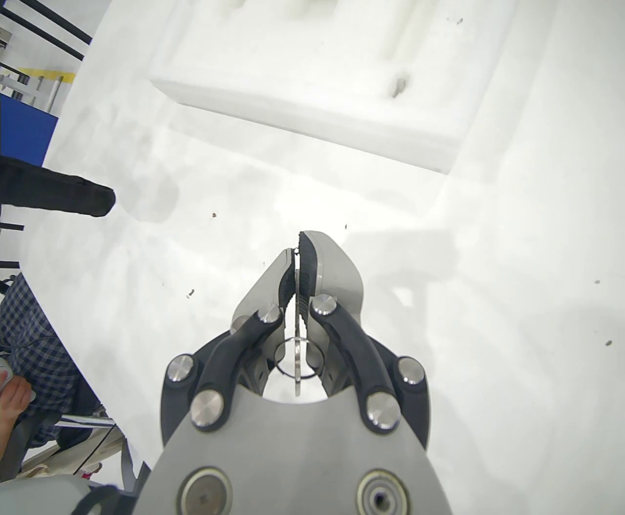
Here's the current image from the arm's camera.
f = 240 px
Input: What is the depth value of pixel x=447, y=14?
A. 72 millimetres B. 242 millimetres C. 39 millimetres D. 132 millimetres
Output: D
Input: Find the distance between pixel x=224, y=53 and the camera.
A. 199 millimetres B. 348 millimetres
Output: A
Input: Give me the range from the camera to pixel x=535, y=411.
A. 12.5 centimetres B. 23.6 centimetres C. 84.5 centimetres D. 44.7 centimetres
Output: A
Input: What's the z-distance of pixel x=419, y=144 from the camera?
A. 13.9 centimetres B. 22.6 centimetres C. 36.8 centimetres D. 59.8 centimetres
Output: A
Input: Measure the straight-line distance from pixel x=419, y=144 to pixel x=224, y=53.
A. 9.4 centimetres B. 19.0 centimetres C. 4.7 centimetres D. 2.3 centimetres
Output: B
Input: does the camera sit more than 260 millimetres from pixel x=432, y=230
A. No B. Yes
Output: A
